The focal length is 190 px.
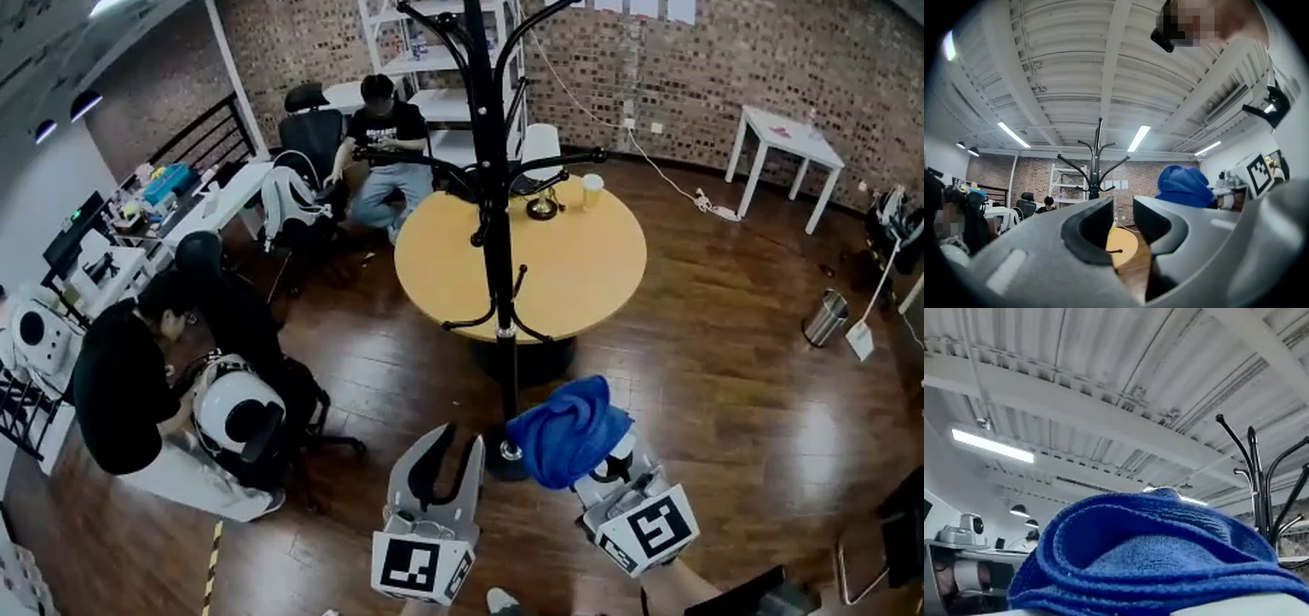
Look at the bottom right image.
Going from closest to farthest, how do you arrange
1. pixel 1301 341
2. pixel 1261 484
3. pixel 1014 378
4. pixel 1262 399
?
pixel 1261 484 < pixel 1301 341 < pixel 1262 399 < pixel 1014 378

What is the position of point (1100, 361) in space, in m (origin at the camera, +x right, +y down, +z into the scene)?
(-0.173, -0.911, 1.744)

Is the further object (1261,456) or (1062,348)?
(1261,456)

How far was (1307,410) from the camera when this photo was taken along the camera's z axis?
1351 millimetres

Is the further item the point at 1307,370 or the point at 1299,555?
the point at 1299,555

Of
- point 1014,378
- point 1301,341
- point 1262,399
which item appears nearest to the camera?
point 1301,341

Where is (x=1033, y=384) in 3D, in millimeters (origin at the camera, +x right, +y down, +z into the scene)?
(-885, -809, 2022)

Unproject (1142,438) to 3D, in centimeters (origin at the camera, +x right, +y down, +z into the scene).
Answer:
(28.1, -27.2, 214.9)

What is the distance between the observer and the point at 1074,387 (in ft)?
6.88

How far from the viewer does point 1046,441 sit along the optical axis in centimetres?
325.5

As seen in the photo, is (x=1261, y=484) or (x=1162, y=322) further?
(x=1162, y=322)

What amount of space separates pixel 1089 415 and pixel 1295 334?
1.97m

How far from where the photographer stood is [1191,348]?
1.37 meters

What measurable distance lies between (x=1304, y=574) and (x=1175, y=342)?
119.64 inches

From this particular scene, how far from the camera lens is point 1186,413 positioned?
6.639 ft

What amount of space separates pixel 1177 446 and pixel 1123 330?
53.98 inches

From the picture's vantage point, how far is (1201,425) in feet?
6.90

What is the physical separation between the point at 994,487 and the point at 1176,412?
5681mm

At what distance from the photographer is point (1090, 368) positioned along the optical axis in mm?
1831

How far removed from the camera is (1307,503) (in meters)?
1.74

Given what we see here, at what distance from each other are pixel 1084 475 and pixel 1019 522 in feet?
10.37

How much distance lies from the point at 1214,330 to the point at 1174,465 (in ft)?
7.20

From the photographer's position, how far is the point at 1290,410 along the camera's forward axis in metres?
1.46
